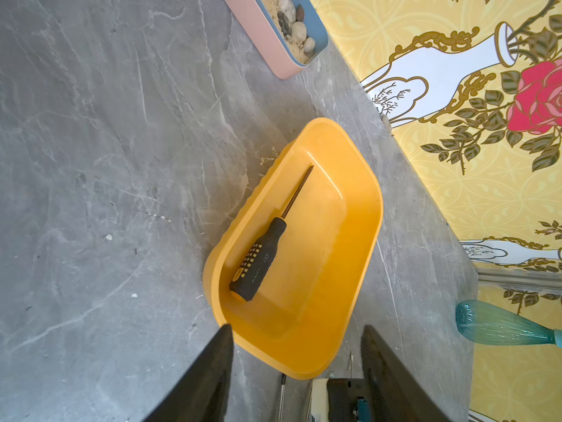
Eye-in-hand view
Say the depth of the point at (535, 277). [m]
0.648m
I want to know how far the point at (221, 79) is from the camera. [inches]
10.8in
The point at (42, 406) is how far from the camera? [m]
0.175m
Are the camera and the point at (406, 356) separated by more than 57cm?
no
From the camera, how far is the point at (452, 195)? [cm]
57.8cm
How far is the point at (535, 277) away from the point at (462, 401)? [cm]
40.1cm
